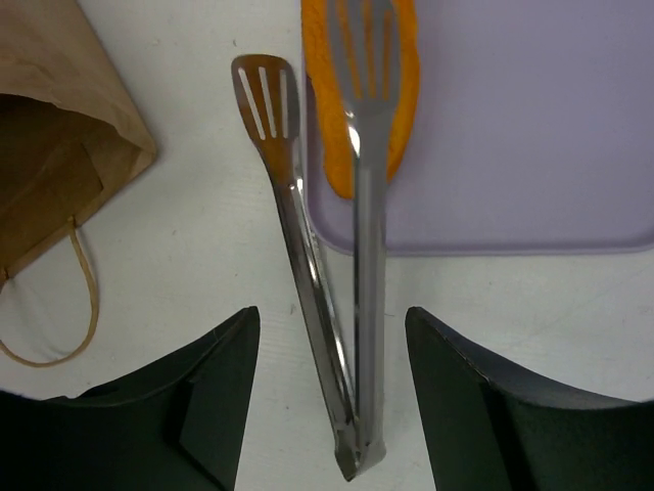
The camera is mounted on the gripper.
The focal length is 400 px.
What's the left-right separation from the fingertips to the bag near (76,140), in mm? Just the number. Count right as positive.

-190

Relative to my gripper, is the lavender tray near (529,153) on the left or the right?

right

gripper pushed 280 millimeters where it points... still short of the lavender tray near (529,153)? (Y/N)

N

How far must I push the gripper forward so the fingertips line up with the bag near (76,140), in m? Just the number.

0.168

